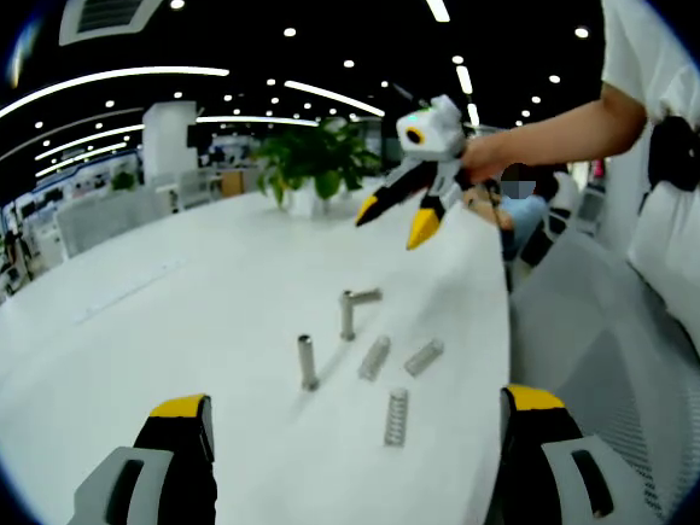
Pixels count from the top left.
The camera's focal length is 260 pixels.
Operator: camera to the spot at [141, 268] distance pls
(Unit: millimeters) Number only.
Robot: 426
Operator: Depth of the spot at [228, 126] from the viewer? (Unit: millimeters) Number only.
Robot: 4849
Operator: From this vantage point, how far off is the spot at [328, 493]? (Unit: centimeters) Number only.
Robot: 12.1
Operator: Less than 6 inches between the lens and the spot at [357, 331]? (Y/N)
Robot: N
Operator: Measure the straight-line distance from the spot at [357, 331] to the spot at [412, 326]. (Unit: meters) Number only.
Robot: 0.067
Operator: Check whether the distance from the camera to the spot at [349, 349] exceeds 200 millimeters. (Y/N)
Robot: Y
